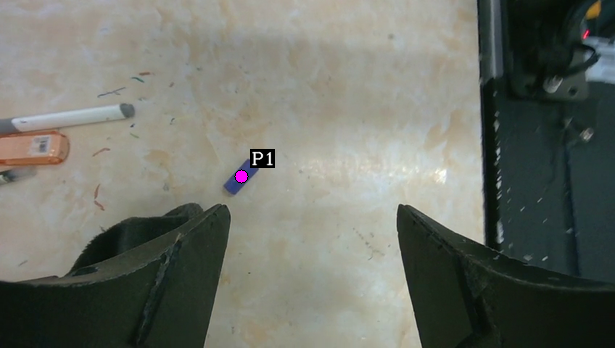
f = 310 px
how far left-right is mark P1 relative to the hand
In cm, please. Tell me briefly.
From here, 5.8cm left.

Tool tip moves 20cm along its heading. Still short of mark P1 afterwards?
no

